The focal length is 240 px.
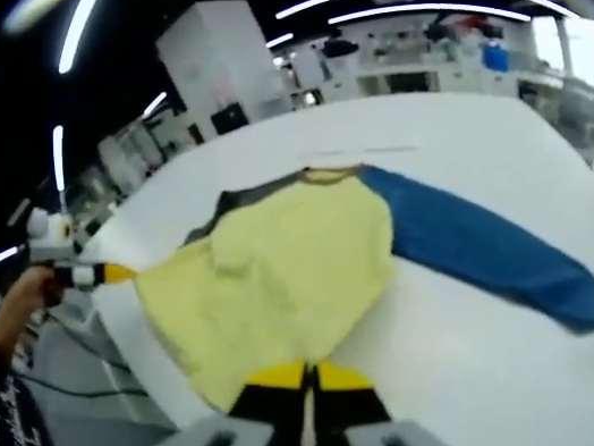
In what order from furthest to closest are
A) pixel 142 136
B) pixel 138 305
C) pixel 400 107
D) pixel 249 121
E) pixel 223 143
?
1. pixel 142 136
2. pixel 249 121
3. pixel 223 143
4. pixel 400 107
5. pixel 138 305

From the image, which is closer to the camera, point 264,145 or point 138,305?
point 138,305

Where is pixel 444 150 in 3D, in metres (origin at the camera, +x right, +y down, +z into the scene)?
(0.289, -0.153, 0.392)

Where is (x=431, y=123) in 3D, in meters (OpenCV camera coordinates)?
(0.347, -0.274, 0.516)

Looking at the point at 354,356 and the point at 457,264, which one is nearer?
the point at 354,356

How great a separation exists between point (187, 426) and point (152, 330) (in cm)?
17.8

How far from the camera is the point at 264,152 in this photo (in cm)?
73.5

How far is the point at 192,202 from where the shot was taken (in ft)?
2.126

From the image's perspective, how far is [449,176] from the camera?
1.067ft

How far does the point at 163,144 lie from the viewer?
4955mm

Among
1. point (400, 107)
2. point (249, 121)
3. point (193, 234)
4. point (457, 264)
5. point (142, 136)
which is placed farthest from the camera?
point (142, 136)

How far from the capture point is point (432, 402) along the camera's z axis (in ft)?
0.397

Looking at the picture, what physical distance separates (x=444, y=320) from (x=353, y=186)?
10.17 inches

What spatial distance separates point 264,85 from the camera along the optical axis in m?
2.602

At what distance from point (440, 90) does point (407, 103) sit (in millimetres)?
1530

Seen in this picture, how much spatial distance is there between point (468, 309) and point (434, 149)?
0.353 meters

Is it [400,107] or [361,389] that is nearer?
[361,389]

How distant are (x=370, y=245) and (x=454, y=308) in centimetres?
12.0

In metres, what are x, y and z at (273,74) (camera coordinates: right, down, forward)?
(-0.262, -1.644, 2.242)

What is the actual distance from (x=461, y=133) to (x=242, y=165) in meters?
0.625

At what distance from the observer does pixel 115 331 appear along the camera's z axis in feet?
1.076

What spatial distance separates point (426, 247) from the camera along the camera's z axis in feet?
0.783

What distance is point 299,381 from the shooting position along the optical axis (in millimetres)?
84
